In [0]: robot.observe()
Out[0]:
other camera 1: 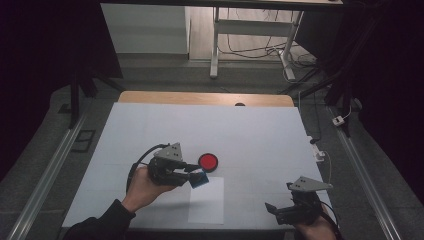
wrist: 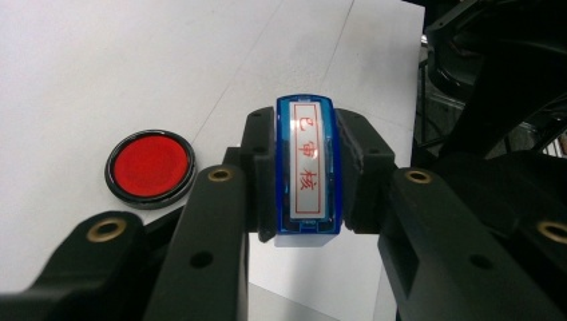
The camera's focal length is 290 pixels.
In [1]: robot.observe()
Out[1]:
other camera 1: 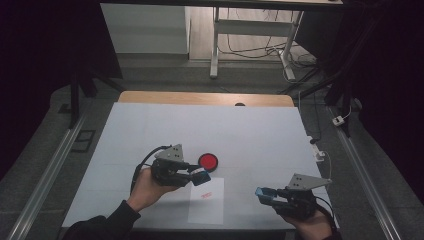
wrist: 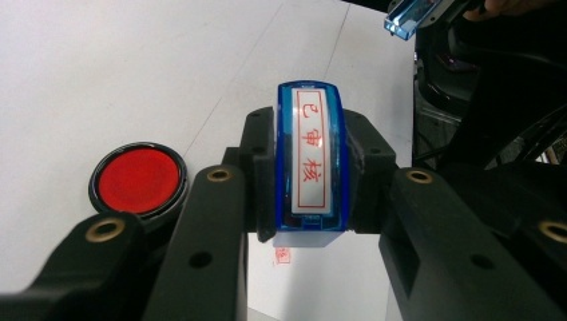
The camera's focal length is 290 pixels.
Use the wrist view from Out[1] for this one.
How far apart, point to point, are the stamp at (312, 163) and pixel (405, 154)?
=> 22.6 centimetres
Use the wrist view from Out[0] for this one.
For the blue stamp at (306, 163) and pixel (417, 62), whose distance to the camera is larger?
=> pixel (417, 62)
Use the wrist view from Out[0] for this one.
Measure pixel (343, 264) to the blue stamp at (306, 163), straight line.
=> 15.2 centimetres
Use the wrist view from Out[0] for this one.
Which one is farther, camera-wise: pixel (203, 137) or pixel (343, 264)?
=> pixel (203, 137)
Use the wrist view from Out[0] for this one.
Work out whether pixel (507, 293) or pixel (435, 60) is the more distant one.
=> pixel (435, 60)
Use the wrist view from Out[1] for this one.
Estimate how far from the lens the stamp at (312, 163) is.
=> 9.2 centimetres
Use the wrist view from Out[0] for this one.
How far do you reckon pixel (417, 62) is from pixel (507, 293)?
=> 37.8 centimetres
